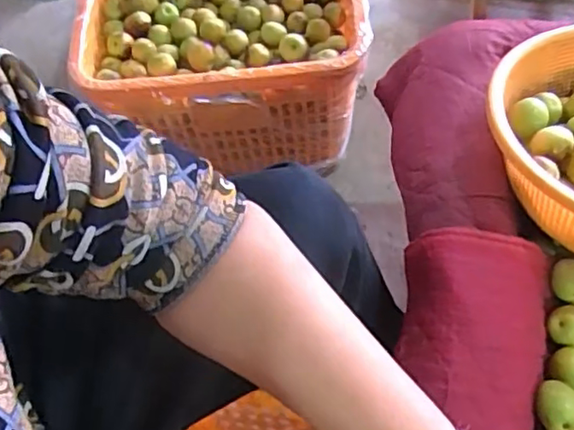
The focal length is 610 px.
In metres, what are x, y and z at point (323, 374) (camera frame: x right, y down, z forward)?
(0.020, 0.086, 0.338)

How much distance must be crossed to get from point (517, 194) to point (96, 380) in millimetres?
349

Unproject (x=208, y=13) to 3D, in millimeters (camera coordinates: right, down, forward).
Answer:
(-112, -294, 861)

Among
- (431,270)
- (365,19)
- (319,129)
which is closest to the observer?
(431,270)

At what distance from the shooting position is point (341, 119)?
33.84 inches

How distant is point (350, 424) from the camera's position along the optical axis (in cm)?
34.0

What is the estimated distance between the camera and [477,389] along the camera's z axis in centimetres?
42.8

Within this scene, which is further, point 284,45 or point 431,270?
point 284,45

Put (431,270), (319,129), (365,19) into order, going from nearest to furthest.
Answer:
(431,270)
(365,19)
(319,129)

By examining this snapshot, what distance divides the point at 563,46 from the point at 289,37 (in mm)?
352

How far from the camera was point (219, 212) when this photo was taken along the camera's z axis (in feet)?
1.14

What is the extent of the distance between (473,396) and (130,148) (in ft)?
0.95

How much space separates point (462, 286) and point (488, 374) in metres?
0.06

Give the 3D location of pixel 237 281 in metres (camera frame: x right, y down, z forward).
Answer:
(-0.027, 0.035, 0.339)

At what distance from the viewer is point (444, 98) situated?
572 millimetres

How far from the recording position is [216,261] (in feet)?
1.12

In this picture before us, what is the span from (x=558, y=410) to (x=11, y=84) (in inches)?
15.96

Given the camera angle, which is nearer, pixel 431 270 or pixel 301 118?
pixel 431 270

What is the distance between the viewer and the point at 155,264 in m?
0.34

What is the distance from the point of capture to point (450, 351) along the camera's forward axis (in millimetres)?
431

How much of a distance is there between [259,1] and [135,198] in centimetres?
65.5

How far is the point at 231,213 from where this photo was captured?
351 millimetres

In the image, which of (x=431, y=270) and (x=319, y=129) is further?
(x=319, y=129)
